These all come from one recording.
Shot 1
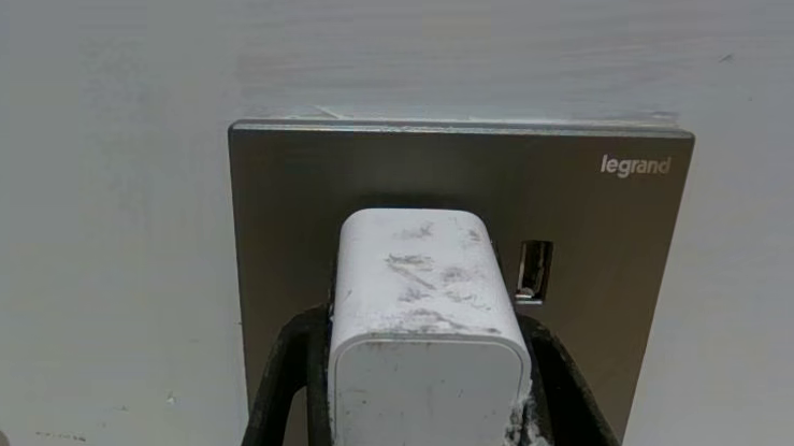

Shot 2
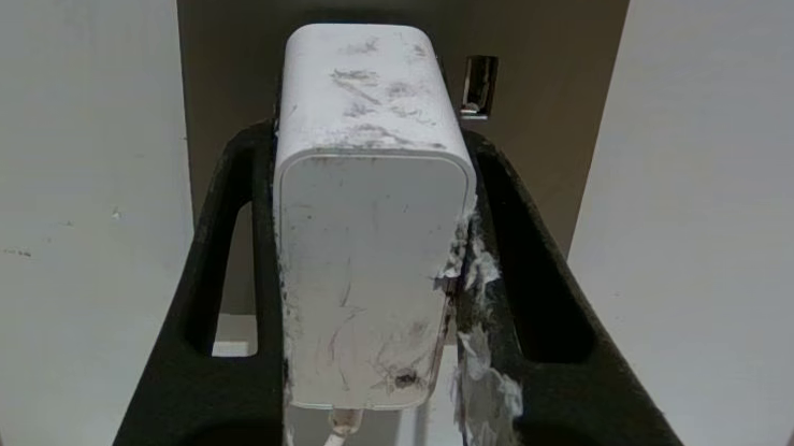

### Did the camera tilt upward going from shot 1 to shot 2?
No

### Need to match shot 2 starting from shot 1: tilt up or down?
Down

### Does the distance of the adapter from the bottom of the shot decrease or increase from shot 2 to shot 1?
Decrease

